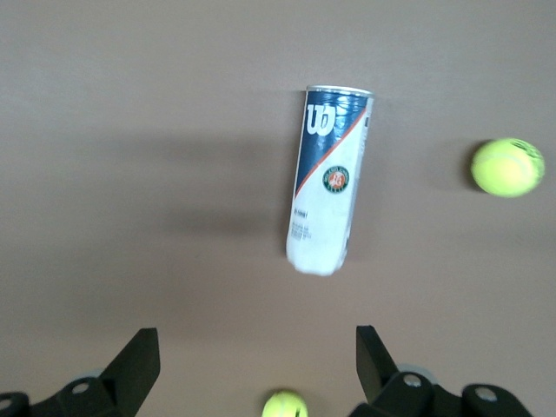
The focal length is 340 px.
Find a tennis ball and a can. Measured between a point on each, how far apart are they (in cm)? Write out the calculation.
Tennis ball: at (506, 165), depth ~ 35.8 cm
Can: at (336, 117), depth ~ 33.5 cm
Difference across the image ~ 19.3 cm
Depth difference = 35.8 - 33.5 = 2.3 cm
Distance = sqrt(difference across the image**2 + depth difference**2) = sqrt(19.3**2 + 2.3**2) = 19.4 cm
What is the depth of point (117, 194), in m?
0.439
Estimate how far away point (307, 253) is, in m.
0.382
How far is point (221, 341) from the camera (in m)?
0.494
